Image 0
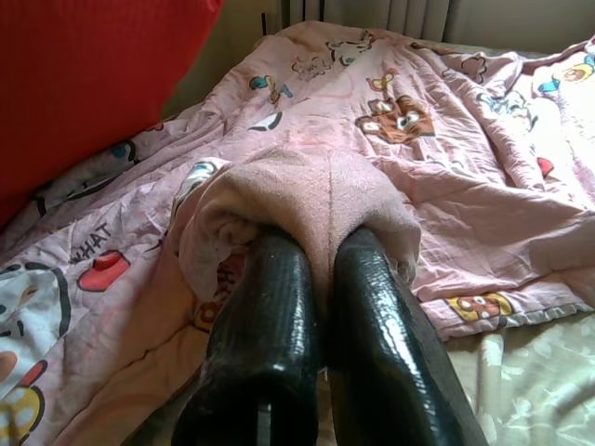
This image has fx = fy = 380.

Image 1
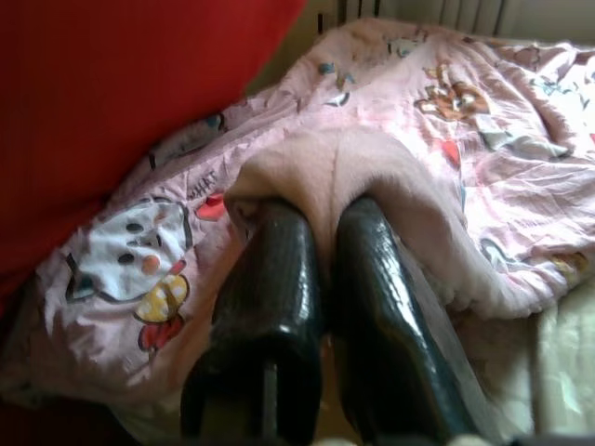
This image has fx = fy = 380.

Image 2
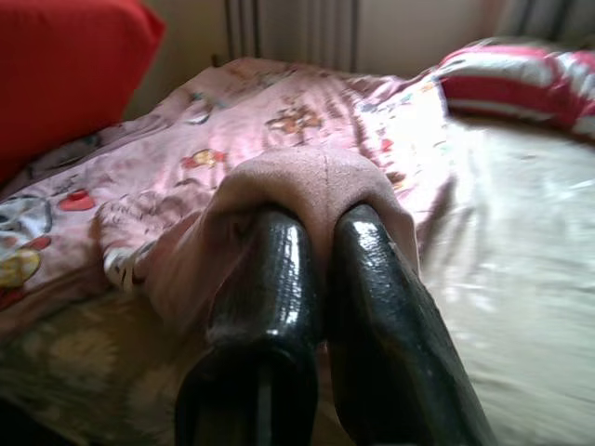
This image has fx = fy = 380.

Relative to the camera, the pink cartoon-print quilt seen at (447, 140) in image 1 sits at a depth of 29 inches.
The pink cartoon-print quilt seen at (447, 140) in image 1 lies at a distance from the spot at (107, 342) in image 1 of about 26 inches.
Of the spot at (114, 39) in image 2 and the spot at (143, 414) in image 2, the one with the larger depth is the spot at (114, 39) in image 2.
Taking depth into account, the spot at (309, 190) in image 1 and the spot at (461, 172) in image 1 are 24 inches apart.
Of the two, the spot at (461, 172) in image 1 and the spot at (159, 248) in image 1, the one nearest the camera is the spot at (159, 248) in image 1.
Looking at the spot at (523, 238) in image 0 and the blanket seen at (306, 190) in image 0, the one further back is the spot at (523, 238) in image 0.
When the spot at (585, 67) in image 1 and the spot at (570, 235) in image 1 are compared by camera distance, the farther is the spot at (585, 67) in image 1.
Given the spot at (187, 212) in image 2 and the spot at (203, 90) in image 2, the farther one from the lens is the spot at (203, 90) in image 2.
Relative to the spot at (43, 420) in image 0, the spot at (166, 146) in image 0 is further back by 15 inches.
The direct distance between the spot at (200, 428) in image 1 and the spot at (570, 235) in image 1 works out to 25 inches.
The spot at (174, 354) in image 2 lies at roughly 20 inches from the camera.
